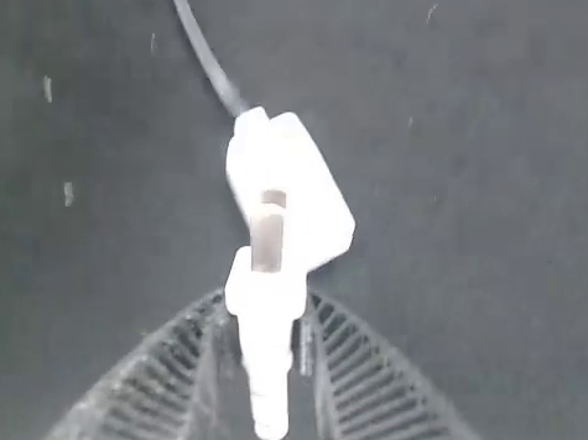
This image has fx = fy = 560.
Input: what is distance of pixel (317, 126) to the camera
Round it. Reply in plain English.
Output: Depth: 22 centimetres.
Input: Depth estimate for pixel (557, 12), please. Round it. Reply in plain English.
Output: The depth is 24 centimetres.
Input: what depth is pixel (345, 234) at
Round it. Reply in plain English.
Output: Pixel (345, 234) sits about 21 centimetres away.
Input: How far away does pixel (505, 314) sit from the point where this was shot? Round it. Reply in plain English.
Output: It's 22 centimetres away.
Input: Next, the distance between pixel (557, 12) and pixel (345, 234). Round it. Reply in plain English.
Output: It's about 13 centimetres.
